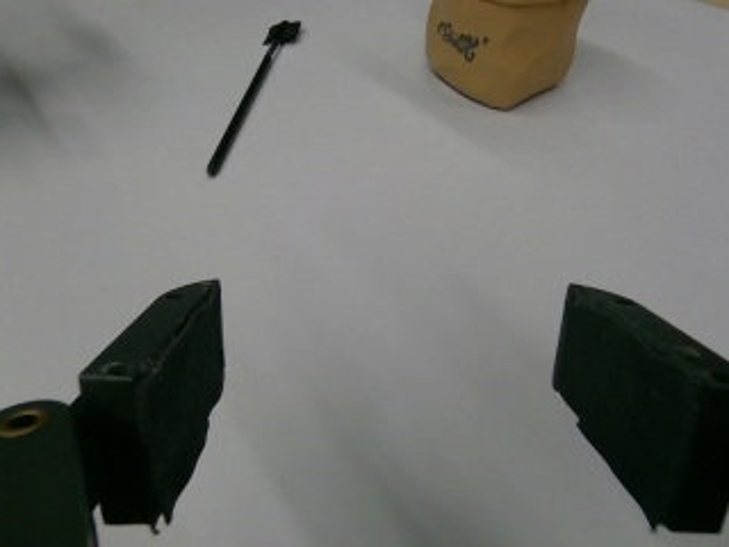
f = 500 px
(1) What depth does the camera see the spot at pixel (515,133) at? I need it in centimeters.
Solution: 26.3 centimetres.
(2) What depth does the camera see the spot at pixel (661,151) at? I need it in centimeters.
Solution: 24.7 centimetres.
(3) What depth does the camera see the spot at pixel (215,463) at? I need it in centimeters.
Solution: 16.9 centimetres.
